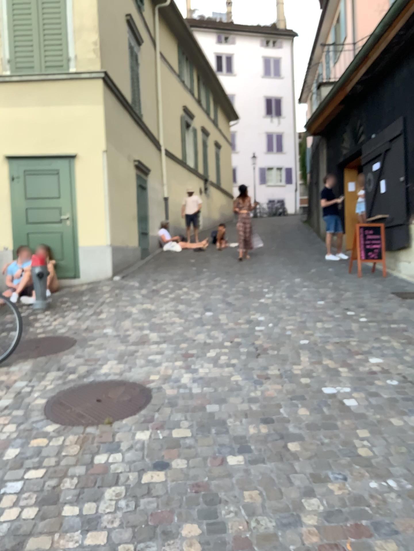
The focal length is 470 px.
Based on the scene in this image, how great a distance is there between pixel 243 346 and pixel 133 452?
193cm

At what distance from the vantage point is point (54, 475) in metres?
2.38

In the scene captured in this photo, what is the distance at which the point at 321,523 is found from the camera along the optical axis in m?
1.98

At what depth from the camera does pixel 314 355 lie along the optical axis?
4047 millimetres

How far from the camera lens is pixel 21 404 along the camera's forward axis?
3.23 m

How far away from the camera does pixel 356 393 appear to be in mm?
3262

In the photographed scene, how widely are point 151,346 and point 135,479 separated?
2131mm

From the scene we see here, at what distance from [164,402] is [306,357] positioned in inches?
55.5

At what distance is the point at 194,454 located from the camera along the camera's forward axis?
2.54 metres

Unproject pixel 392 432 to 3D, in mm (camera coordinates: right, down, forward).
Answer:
(1091, 957, 2734)

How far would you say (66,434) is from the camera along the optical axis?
280 cm

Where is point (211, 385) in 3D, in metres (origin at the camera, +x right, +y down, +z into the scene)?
(0.04, 0.86, 3.46)

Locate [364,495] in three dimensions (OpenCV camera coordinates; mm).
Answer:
(736, 1050, 2170)

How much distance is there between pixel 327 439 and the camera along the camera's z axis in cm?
268

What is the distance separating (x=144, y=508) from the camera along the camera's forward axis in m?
2.12

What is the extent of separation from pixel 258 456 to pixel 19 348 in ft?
9.10

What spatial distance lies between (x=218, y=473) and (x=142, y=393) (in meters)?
1.12
